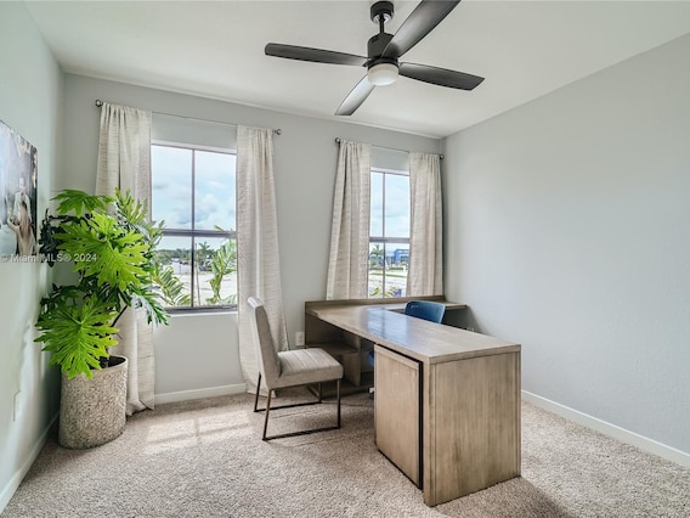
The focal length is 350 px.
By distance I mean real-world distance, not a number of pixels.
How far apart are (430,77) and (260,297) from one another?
2.17m

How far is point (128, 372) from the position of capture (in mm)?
2659

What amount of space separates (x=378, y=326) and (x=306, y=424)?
930mm

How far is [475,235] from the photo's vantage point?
3801 millimetres

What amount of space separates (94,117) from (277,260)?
5.98 feet

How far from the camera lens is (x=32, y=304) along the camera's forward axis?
1.98 metres

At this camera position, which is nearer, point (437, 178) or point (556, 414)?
point (556, 414)

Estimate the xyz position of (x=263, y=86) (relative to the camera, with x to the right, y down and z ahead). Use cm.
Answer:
(-68, -141, 288)

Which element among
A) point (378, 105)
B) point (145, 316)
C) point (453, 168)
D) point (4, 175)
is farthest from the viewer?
point (453, 168)

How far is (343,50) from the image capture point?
7.77 ft

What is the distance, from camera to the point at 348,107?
2505 mm

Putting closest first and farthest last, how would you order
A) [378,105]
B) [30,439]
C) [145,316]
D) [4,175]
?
[4,175] < [30,439] < [145,316] < [378,105]

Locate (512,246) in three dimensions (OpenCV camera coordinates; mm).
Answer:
(1558, -120, 3394)

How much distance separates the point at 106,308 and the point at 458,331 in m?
2.28

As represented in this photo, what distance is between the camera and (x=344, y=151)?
3.58 m

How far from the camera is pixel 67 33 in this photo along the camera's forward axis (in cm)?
214

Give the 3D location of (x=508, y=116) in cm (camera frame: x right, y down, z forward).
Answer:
(153, -134, 341)

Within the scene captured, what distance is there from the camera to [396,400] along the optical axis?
2046mm

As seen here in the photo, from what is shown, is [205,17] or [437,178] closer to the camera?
[205,17]

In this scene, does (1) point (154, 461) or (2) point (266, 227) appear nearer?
(1) point (154, 461)

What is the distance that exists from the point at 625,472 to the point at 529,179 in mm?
2244

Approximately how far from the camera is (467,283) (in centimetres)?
390

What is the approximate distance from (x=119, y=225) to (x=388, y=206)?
104 inches
